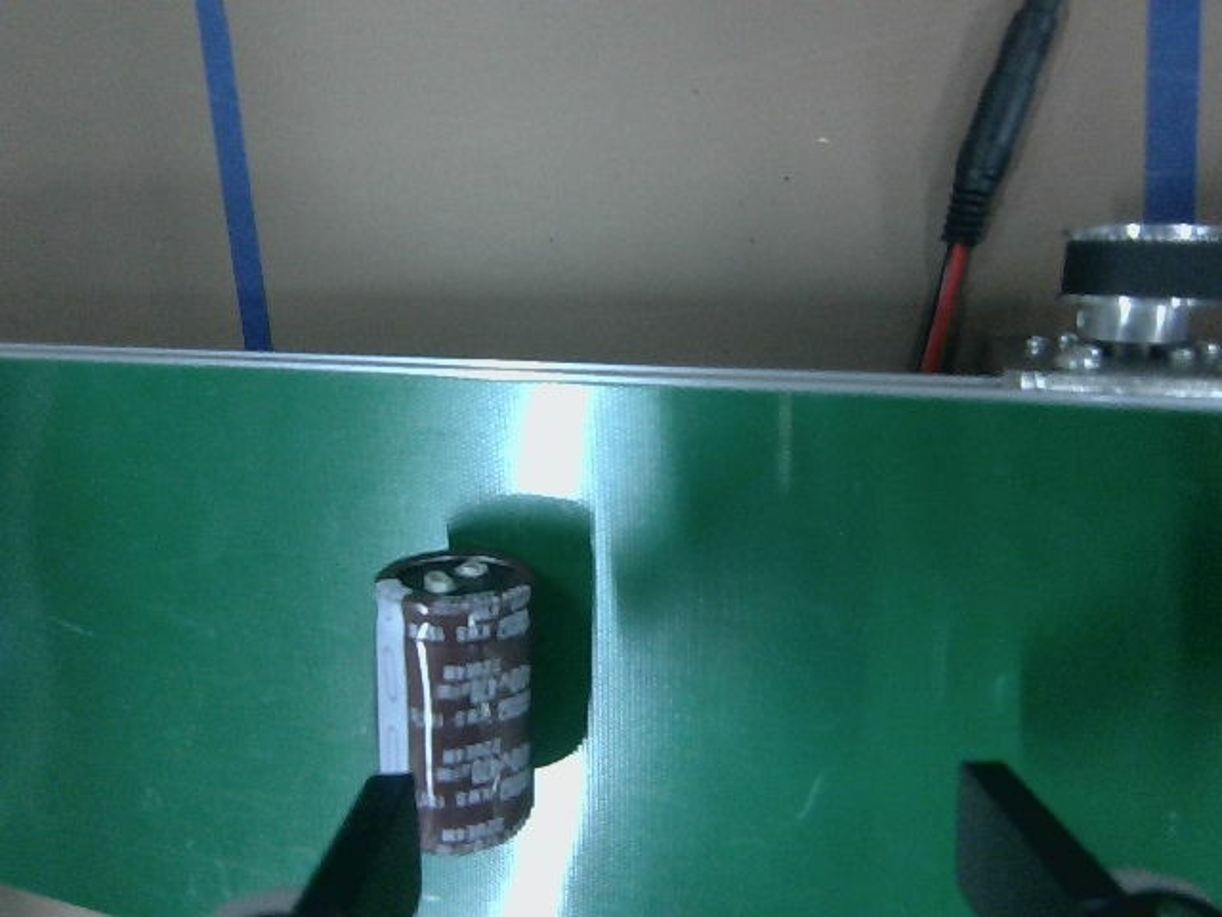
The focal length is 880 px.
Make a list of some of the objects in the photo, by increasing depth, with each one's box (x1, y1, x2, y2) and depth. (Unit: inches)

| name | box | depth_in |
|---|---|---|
| silver metal cylinder | [1062, 224, 1222, 348] | 6.2 |
| brown cylindrical capacitor | [380, 552, 533, 854] | 6.3 |
| black cable connector | [943, 0, 1062, 246] | 7.6 |

